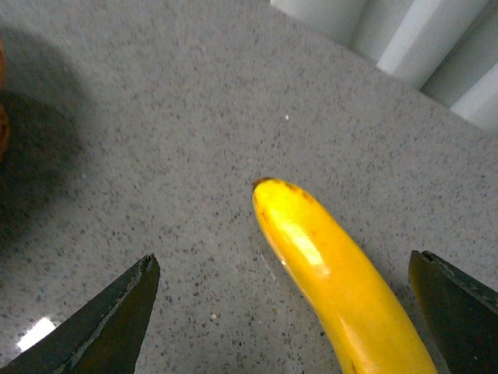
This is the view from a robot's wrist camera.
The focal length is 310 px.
> For this frame, decide whether the end effector is aligned with the yellow banana at (372, 335) to within 41 millimetres. Return a boolean.
False
> Estimate the distance from the camera to the yellow banana at (372, 335). (in millimeters) Roughly is fine. Don't use digits.
One hundred thirty-five millimetres.
